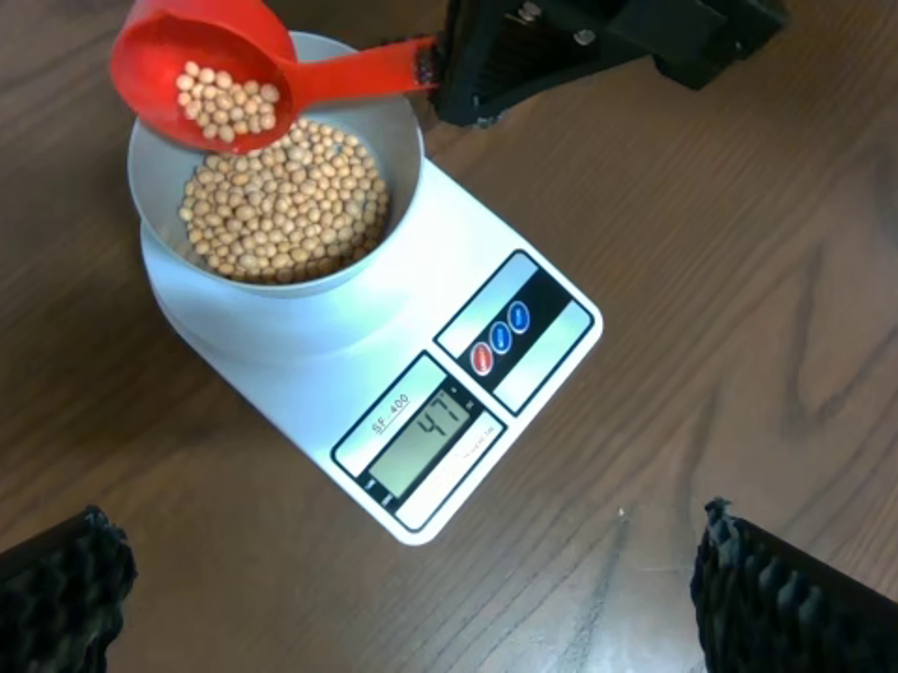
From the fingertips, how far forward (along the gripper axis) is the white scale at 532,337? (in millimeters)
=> 202 millimeters along the approach axis.
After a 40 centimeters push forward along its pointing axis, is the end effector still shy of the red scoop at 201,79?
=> No
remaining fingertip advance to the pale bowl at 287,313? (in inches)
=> Still 7.2 inches.
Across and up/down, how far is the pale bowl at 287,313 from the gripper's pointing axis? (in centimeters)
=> Aligning the claw with the pale bowl at 287,313 in the gripper frame takes 5.8 centimeters to the left and 4.0 centimeters down.
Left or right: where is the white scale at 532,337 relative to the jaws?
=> For the white scale at 532,337, it's right.
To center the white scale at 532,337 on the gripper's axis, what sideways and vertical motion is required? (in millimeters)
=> It's 59 millimeters to the right and 62 millimeters down in the gripper's frame.
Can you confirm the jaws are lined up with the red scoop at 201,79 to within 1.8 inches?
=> No
